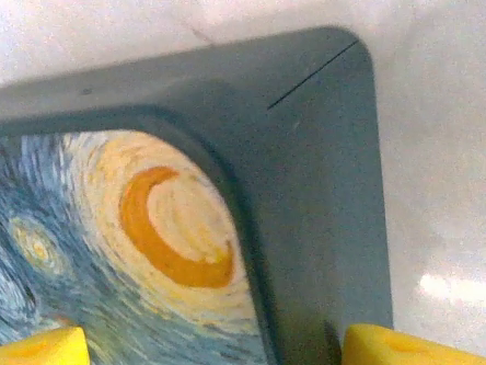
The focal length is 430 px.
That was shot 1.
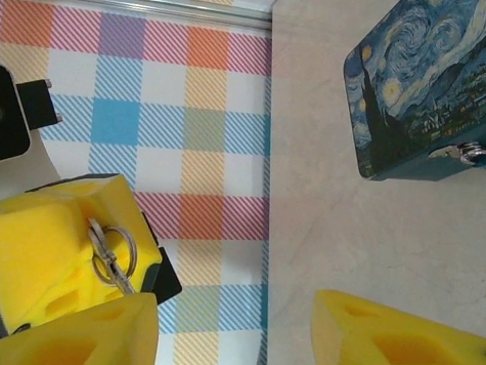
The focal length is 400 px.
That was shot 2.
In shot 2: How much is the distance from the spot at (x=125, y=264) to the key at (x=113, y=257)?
about 0.9 cm
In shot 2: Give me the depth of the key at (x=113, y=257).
about 11.0 cm
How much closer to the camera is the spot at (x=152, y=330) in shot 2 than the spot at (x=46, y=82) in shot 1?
6.8 cm
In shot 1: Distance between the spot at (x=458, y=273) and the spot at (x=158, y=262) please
about 9.4 cm
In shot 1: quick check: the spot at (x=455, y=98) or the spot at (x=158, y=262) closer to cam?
the spot at (x=158, y=262)
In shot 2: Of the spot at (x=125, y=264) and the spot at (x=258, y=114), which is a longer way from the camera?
the spot at (x=258, y=114)
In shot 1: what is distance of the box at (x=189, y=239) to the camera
about 6.6 cm
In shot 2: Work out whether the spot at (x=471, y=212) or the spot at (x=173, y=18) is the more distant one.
the spot at (x=173, y=18)
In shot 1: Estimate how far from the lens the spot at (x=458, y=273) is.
about 12.7 cm
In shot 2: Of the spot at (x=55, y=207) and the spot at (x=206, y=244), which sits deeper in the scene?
the spot at (x=206, y=244)
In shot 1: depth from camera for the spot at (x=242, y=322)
about 6.9 cm
